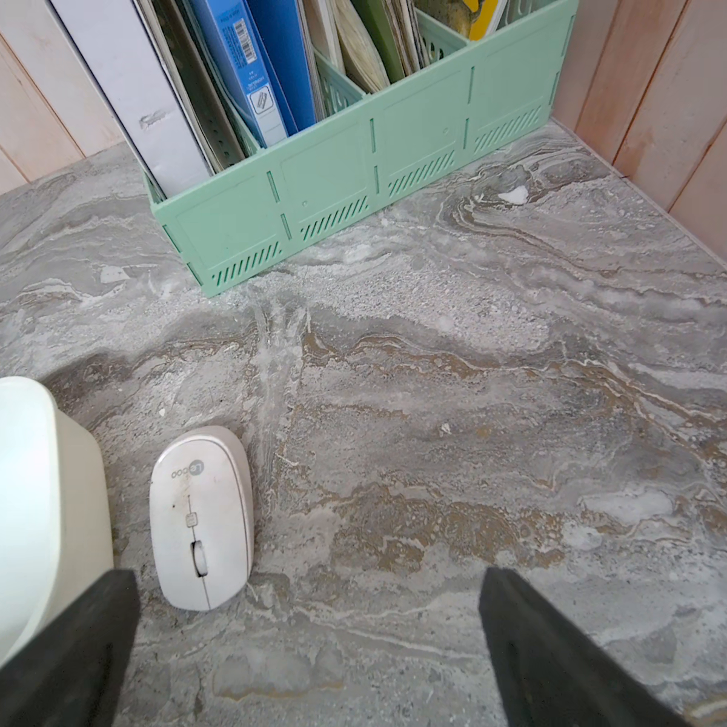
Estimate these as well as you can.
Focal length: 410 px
Query: Please work out how wide the white mouse at column 202, row 517 is.
[A] 6 cm
[B] 3 cm
Result: [A]
Query: Estimate the camera's range to the white mouse at column 202, row 517.
[A] 94 cm
[B] 59 cm
[C] 23 cm
[D] 37 cm
Result: [C]
